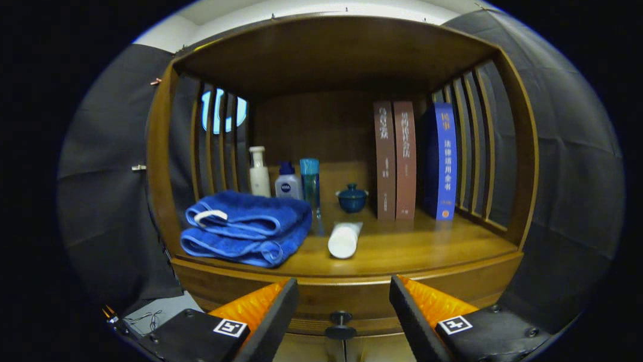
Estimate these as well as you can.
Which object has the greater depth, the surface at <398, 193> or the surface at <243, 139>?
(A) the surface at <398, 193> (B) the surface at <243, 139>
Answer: (B) the surface at <243, 139>
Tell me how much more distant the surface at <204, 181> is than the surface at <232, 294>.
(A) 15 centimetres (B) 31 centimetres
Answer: (A) 15 centimetres
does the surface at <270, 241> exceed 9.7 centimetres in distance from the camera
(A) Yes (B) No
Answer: (A) Yes
